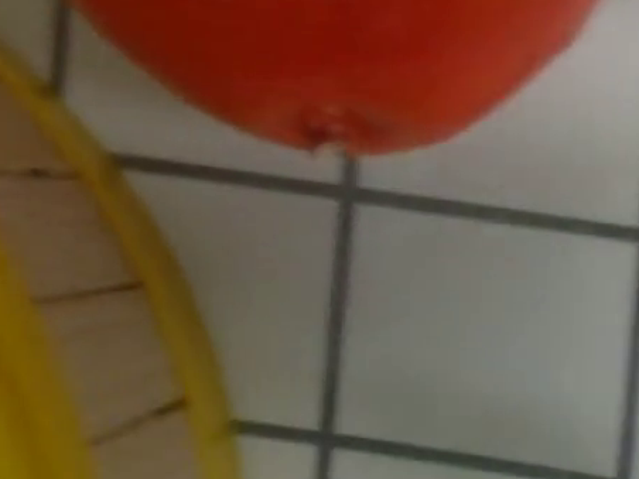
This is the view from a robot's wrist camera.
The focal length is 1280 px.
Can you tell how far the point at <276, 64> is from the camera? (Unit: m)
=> About 0.150 metres
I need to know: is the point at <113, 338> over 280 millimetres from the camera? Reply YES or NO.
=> NO
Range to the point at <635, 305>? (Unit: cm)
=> About 20.1 centimetres
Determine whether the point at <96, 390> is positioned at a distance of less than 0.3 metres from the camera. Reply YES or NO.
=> YES
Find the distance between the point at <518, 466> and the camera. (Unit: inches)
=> About 8.0 inches
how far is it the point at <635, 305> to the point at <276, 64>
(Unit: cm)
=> About 8.2 centimetres
